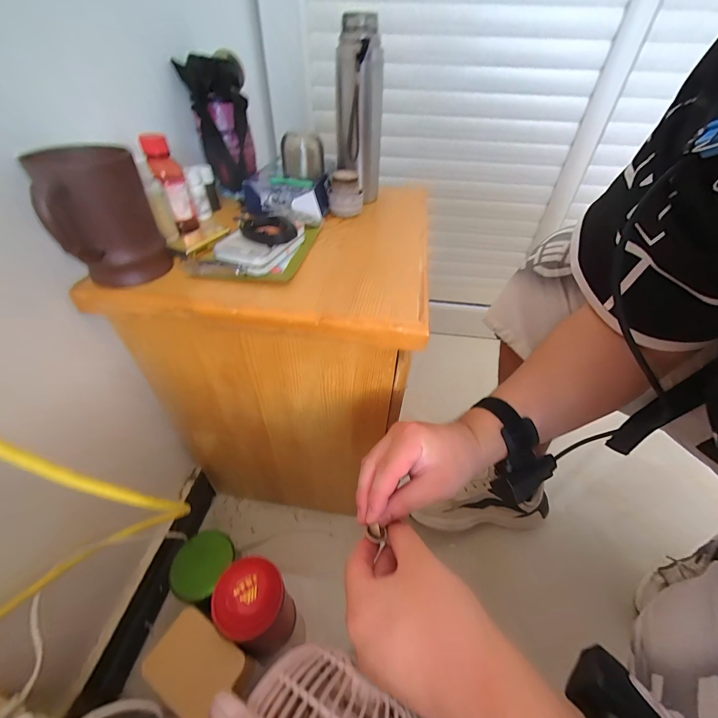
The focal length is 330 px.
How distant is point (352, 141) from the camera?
477 millimetres

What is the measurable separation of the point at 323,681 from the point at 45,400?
1.570 ft

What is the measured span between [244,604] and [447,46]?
0.998 metres

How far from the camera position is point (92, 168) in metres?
0.272

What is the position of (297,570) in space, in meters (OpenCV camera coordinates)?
(-0.109, 0.376, 0.580)

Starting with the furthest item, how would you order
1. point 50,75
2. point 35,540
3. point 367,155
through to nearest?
point 50,75 → point 367,155 → point 35,540

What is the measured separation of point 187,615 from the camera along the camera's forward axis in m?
0.423

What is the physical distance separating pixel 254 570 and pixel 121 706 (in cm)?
16.2

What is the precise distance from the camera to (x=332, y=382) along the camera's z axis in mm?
384

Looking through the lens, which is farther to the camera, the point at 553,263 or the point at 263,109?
the point at 263,109

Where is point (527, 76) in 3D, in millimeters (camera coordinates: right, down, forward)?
(347, -579, 667)

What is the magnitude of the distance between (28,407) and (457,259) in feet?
3.062

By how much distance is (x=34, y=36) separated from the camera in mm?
478

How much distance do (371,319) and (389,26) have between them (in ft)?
2.351

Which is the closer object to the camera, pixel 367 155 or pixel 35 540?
pixel 35 540

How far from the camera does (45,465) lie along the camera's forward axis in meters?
0.196

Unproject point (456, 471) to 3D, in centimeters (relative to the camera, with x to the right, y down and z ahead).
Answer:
(9.0, 10.4, 30.0)

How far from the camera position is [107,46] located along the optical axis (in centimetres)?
49.1

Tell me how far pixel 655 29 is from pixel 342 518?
108.0cm

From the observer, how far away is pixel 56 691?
0.372 m

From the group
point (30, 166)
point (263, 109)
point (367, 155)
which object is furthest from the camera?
point (263, 109)

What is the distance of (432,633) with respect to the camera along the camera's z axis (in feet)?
0.594

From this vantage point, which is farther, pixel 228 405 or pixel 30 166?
pixel 228 405
